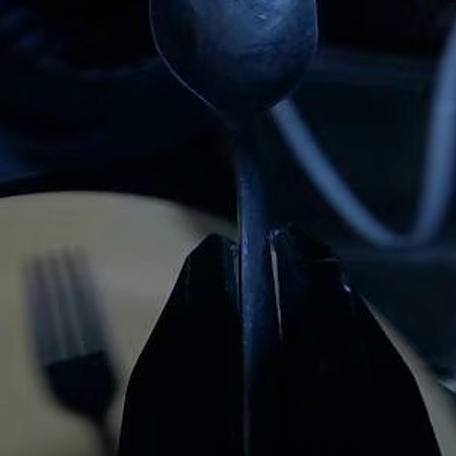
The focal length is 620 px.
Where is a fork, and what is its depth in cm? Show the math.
Position in the image: (71, 349)
Endpoints: (38, 367), (107, 351)
Apparent span = sqrt((107 - 38)^2 + (367 - 351)^2) = 71 px
True span: about 2.2 cm
Depth = focal length * true span / apparent span = 620 * 2.2 / 71 = 19.2 cm
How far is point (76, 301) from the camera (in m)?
0.208
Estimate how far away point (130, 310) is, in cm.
21.4
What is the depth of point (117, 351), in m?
0.201
